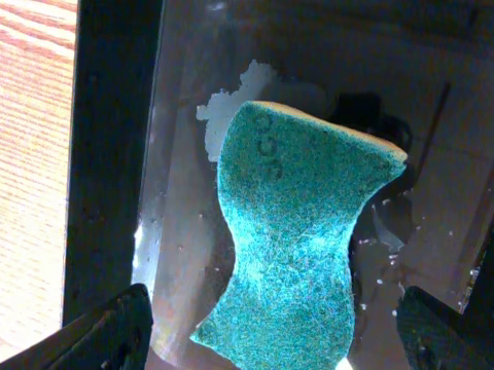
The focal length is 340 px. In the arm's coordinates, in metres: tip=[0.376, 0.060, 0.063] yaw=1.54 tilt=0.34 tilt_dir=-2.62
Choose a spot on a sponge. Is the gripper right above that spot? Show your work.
Sponge: pixel (293, 236)
Spot straight below the gripper: (291, 253)
Gap right in the image ≈ 0.001 m
Gap up in the image ≈ 0.007 m
Image right, in the arm's axes = (cos(yaw), sin(yaw)) = (cos(1.54), sin(1.54)) = (0.031, 1.000)
Image up, in the arm's axes = (-sin(yaw), cos(yaw)) = (-1.000, 0.031)
Move = gap right × image right + gap up × image up = 0.001 × (0.031, 1.000) + 0.007 × (-1.000, 0.031) = (-0.007, 0.001) m
Goal = tip + move = (0.376, 0.060) + (-0.007, 0.001) = (0.369, 0.061) m
Length of the move = √((-0.007)² + 0.001²) = 0.007 m
Lined up (within 0.02 m)? 0.007 < 0.02, so yes
